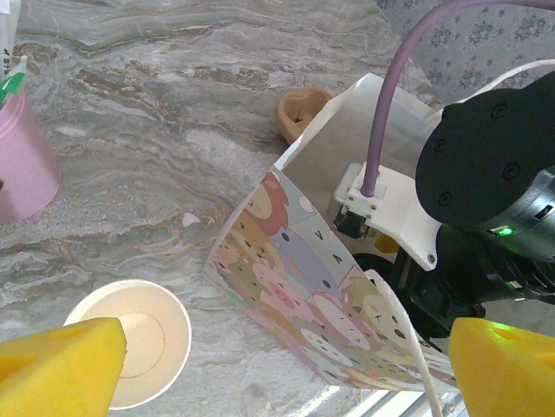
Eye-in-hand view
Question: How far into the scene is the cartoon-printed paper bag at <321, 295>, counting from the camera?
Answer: 23.3 cm.

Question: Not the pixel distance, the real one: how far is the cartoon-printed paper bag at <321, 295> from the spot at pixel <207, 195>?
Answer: 25.7 cm.

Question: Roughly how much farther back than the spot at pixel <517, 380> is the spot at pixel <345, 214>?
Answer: 15.1 cm.

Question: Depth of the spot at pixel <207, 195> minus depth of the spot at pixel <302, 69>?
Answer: -15.1 cm.

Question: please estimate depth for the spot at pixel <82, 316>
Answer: 24.6 cm.

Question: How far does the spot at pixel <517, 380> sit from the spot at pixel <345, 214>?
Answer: 15.4 cm.

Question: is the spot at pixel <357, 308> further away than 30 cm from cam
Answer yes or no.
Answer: No.

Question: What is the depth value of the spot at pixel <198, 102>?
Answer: 49.3 cm.

